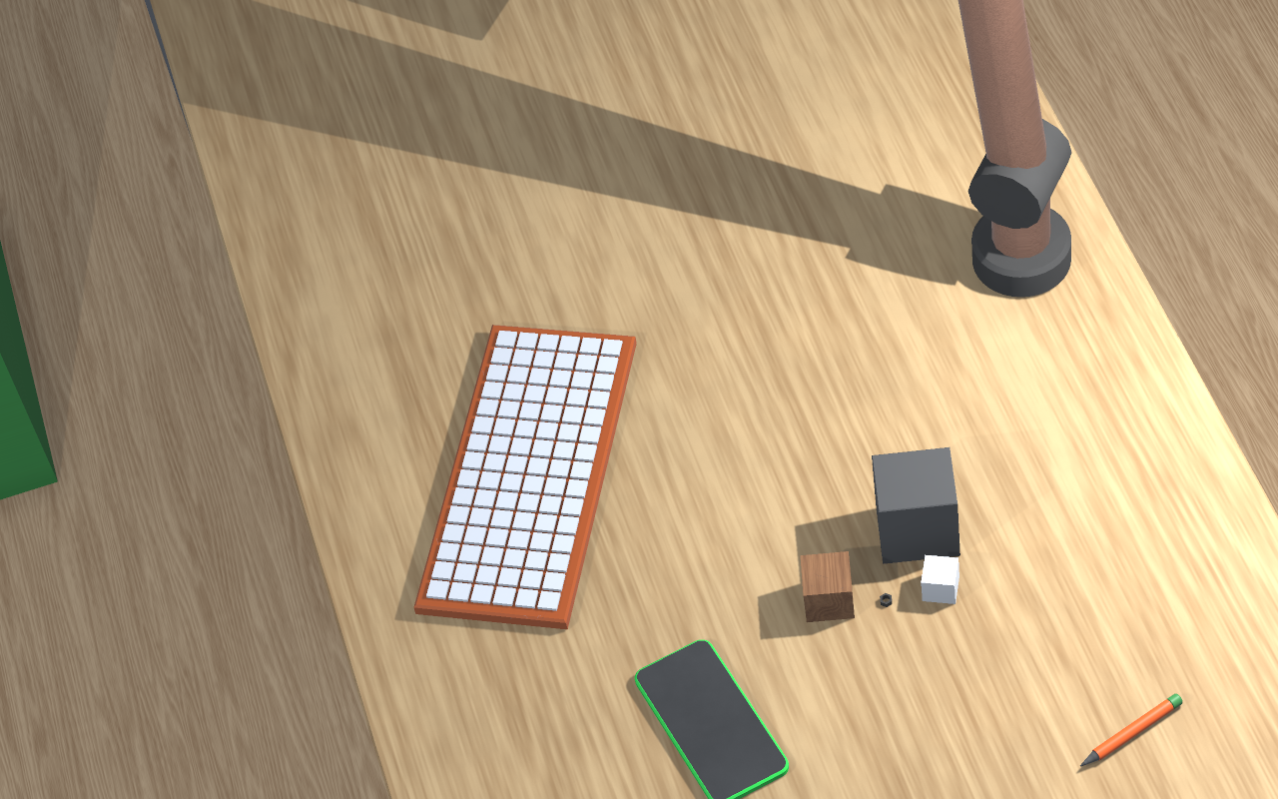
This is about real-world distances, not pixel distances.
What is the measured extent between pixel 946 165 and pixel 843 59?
0.547ft

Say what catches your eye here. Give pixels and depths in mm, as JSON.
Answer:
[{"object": "block", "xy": [827, 586], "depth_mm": 2466}, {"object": "phone", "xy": [711, 722], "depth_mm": 2437}]

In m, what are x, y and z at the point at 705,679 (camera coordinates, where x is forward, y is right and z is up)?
(2.462, 0.053, -0.226)

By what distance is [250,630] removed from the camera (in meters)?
3.304

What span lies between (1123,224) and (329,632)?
40.24 inches

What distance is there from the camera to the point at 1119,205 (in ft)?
11.580

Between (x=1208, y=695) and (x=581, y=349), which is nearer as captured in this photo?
(x=1208, y=695)

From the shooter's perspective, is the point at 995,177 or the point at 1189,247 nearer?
the point at 995,177

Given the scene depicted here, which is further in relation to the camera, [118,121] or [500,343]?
[118,121]

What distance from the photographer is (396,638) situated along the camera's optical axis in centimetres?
252.9

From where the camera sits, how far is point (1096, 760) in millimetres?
2381

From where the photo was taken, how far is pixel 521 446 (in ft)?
8.577

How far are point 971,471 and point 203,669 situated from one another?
3.471 feet

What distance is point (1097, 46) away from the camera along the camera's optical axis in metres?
3.684

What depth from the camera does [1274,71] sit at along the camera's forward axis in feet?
11.903

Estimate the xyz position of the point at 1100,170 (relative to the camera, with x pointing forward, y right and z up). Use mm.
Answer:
(3565, 538, 267)

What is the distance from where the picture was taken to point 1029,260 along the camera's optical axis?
8.704ft

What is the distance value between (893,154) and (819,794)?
2.199 ft
